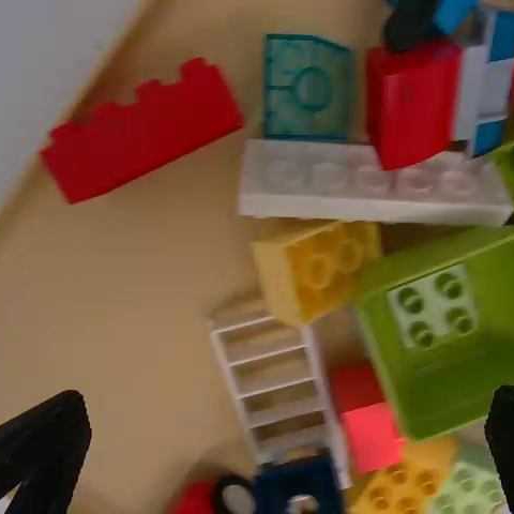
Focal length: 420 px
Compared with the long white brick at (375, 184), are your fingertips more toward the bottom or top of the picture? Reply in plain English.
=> The fingertips are closer to the bottom edge than the long white brick at (375, 184).
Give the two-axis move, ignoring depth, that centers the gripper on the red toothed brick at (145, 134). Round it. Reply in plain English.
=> Along its own axes, the gripper should go toward the red toothed brick at (145, 134) by 5 centimeters left and 5 centimeters up.
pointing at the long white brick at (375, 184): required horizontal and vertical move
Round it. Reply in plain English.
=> For a straight-on approach to the long white brick at (375, 184), shift the end effector 3 centimeters right and 3 centimeters up.
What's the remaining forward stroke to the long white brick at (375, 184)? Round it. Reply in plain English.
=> Only counting the approach direction, the long white brick at (375, 184) is forward of the fingertip plane by 7 centimeters.
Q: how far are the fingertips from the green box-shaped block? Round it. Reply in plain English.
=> The gap between the jaw tips and the green box-shaped block is about 10 centimeters.
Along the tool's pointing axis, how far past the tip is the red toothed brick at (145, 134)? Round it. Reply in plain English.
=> The forward offset of the red toothed brick at (145, 134) from the gripper's fingertips along the tool axis is 7 centimeters.
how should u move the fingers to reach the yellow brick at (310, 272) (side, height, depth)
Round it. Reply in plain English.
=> The displacement from the fingertips to the yellow brick at (310, 272) in the end-effector frame is 1 centimeter right, 0 centimeters up and 6 centimeters forward.
